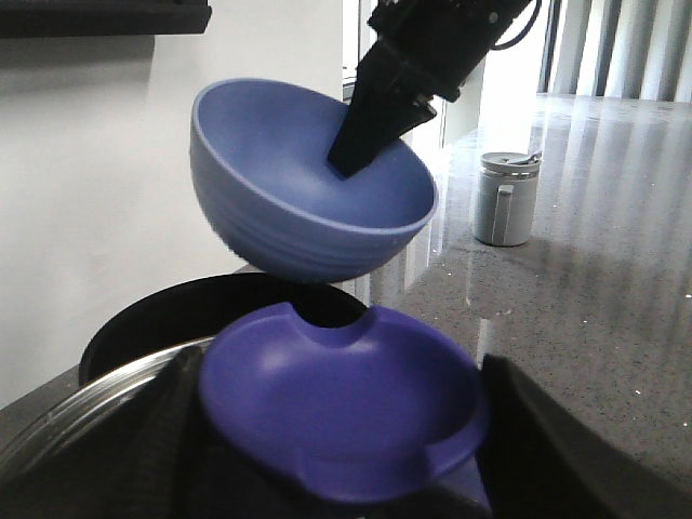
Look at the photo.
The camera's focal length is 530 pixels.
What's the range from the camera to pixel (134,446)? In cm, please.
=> Roughly 7.5 cm.
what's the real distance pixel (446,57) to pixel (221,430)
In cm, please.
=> It comes to 27.3 cm.
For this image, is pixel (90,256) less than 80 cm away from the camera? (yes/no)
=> yes
